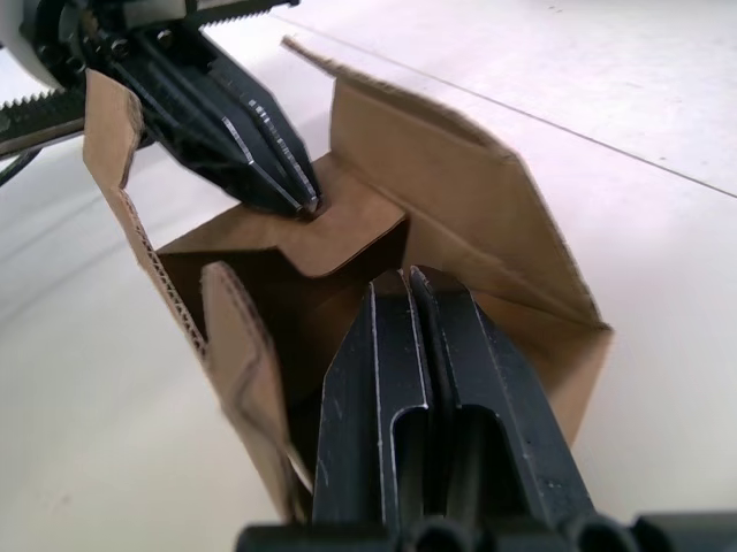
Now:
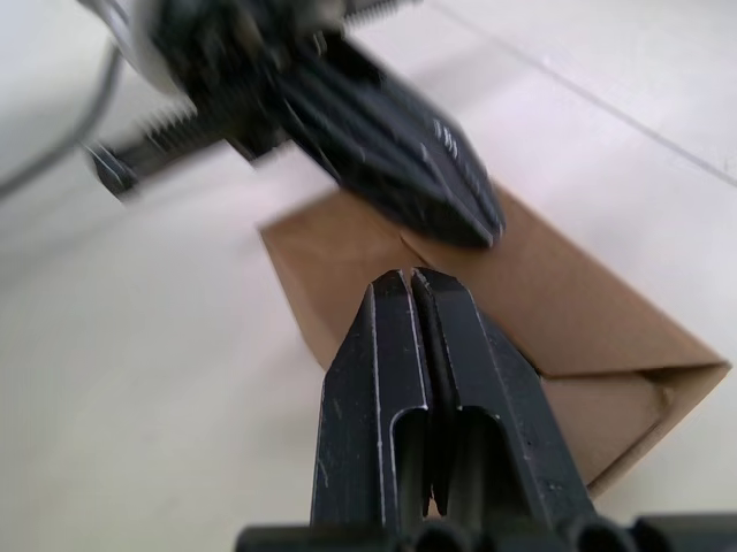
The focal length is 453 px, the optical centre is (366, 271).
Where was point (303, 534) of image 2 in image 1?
on the gripper
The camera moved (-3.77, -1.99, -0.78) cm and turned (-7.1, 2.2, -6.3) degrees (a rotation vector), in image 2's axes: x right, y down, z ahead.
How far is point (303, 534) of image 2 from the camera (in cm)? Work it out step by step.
Match in image 1: it moves with the camera, so can't triangulate
Depth ≈ 5.0 cm
